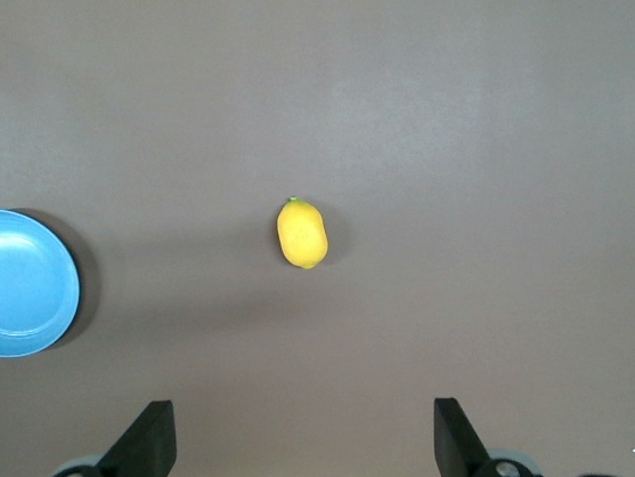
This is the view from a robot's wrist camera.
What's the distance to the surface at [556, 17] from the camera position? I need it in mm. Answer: 550 mm.
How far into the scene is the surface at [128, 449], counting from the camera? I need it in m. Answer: 0.118 m.
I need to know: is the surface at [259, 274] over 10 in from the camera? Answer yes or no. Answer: Yes.
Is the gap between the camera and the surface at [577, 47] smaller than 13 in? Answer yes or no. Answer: No.
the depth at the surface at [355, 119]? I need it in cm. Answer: 57.1 cm.
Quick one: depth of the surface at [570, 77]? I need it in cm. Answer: 56.0 cm.
